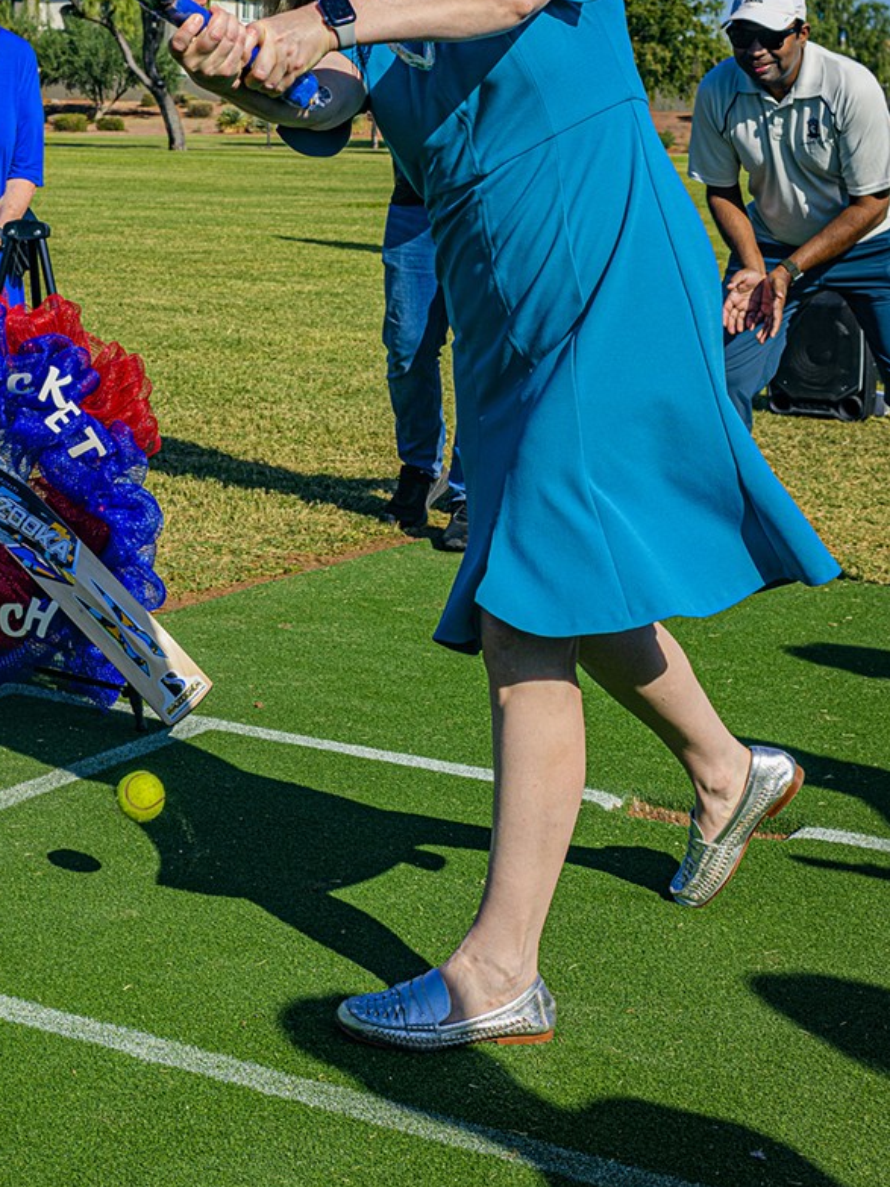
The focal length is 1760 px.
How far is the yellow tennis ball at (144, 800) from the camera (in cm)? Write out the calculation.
Opposite edges: (142, 770), (142, 824)
Real span ≈ 13.8 cm
Span in pixels = 824 - 770 = 54 px
Depth = focal length * real span / span in pixels = 1760 * 13.8 / 54 = 449.8 cm
